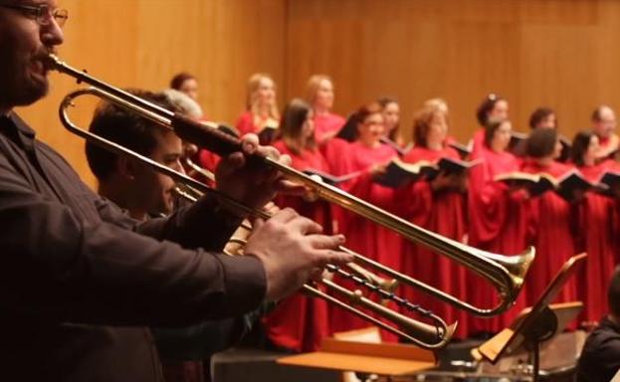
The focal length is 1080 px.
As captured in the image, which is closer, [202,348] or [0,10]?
[0,10]

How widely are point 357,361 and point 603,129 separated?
5.49m

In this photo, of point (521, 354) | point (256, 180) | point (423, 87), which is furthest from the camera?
point (423, 87)

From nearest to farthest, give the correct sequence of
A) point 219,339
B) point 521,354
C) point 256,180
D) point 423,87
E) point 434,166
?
point 256,180, point 219,339, point 521,354, point 434,166, point 423,87

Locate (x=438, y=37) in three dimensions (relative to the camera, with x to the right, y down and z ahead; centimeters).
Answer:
(133, -159, 1115)

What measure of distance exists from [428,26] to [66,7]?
18.2ft

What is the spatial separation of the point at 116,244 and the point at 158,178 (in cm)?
118

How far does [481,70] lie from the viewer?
11102mm

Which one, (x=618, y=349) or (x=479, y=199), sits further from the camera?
(x=479, y=199)

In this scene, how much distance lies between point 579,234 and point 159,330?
18.9 feet

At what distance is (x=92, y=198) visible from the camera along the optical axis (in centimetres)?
196

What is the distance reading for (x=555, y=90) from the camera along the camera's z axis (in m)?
11.1

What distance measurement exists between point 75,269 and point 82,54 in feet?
17.0

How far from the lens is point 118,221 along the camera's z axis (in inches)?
80.7

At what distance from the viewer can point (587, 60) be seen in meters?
11.2

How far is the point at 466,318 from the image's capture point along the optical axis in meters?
6.96

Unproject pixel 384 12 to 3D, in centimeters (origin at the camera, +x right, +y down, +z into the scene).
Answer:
(77, -185, 1119)

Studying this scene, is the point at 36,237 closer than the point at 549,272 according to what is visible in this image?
Yes

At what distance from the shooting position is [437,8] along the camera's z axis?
11.2m

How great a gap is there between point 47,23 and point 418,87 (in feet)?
31.1

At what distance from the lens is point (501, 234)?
7277 millimetres

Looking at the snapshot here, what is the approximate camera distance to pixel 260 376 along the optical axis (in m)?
5.84

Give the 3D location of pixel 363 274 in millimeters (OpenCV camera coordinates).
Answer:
(127, 196, 2541)
